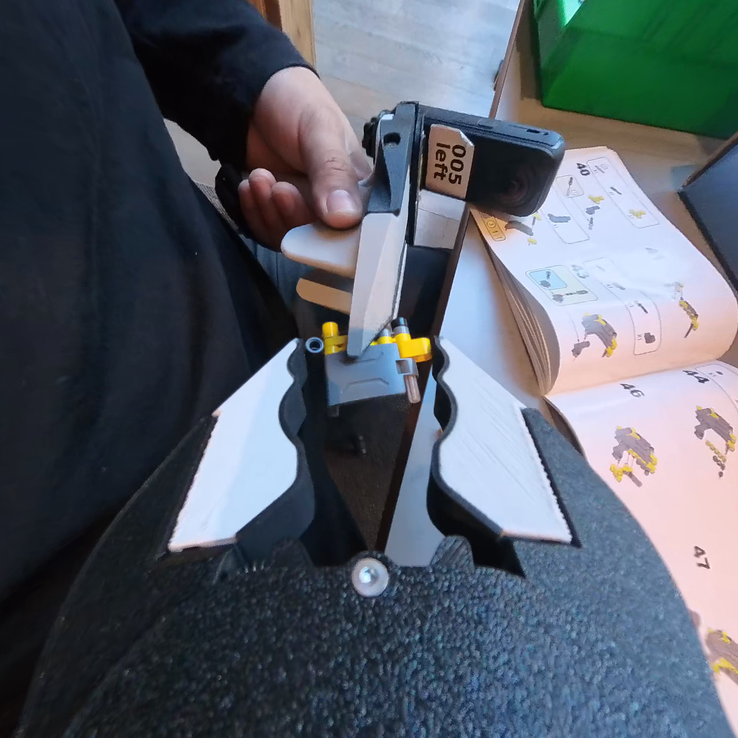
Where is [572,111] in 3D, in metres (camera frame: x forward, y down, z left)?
(0.273, -0.219, -0.173)

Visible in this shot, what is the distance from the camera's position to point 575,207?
0.23 meters

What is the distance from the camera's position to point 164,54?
0.19m

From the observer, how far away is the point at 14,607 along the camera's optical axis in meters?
0.12

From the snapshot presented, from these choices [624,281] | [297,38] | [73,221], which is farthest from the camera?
[297,38]

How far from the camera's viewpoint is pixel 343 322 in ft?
0.78

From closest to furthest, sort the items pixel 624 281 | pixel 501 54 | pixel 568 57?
pixel 624 281 < pixel 568 57 < pixel 501 54

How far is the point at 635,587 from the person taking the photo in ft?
0.17

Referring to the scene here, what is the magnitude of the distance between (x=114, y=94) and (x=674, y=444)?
1.073 ft

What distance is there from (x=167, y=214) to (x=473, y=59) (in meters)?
1.78

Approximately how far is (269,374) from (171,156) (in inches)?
5.80

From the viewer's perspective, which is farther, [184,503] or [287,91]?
[287,91]

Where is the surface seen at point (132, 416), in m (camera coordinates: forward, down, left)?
(0.131, 0.020, 0.097)

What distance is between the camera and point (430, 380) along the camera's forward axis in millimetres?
189

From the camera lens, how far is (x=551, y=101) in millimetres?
265

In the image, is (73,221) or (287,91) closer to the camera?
(73,221)

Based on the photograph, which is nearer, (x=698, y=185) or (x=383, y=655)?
(x=383, y=655)

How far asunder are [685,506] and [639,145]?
0.28m

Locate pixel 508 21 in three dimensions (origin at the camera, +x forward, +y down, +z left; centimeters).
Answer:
(145.4, -156.4, -62.7)

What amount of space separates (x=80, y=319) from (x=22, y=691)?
155 mm

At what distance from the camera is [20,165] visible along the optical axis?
105 millimetres

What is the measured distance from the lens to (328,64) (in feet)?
4.11

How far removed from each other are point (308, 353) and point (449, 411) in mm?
67
